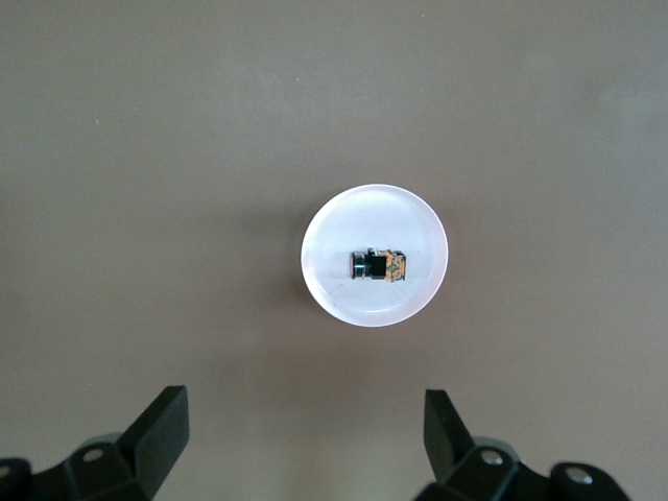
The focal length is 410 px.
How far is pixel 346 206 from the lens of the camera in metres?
0.503

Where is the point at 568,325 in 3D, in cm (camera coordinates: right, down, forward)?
(32.4, 10.2, 56.0)

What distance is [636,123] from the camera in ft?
1.640

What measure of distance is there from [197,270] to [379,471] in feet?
1.307

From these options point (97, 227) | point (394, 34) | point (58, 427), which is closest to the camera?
point (394, 34)

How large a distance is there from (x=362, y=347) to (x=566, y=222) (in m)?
0.316

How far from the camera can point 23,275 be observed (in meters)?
0.510

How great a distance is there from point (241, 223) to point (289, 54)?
208 millimetres

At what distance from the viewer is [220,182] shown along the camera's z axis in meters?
0.495

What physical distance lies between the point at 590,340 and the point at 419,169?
0.350 meters

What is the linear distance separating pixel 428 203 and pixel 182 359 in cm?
38.8

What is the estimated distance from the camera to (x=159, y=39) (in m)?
0.454

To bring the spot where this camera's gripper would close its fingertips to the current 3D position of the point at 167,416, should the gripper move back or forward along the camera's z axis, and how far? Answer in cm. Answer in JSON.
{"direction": "back", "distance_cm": 3.3}

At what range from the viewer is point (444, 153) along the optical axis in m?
0.499

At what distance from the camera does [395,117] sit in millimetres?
486

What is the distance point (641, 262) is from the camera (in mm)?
543

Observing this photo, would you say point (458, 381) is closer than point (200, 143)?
No

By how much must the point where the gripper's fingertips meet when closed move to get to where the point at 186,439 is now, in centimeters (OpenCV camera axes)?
(-4.5, 1.0, -1.5)

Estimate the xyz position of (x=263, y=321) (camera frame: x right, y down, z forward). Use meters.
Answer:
(-0.098, 0.093, 0.540)

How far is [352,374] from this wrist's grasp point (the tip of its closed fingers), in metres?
0.416

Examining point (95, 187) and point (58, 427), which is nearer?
point (95, 187)

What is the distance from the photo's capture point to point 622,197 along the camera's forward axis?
521 millimetres

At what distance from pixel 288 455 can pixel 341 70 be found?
1.739ft

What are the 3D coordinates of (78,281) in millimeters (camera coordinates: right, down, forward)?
(-332, 37, 515)

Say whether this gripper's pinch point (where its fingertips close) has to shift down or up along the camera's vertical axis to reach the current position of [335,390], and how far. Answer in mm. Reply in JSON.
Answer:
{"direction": "down", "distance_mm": 135}

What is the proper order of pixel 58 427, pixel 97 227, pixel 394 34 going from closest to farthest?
pixel 394 34 < pixel 97 227 < pixel 58 427
